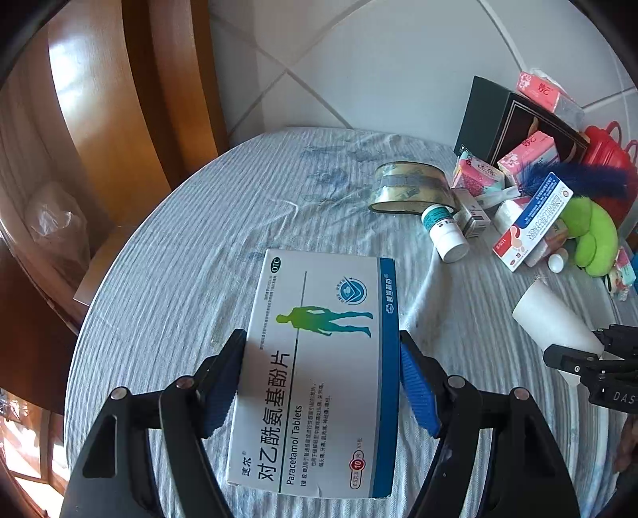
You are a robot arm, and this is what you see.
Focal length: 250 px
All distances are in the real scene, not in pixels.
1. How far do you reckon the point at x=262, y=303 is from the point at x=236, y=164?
12.6 inches.
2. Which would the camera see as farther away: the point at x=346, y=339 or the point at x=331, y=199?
The point at x=331, y=199.
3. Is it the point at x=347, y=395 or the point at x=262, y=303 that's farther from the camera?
The point at x=262, y=303.
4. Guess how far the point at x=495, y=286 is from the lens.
8.6 inches.
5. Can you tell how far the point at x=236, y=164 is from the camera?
13.9 inches.
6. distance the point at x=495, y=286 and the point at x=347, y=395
8.8 inches.
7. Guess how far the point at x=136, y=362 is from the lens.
6.7 inches.
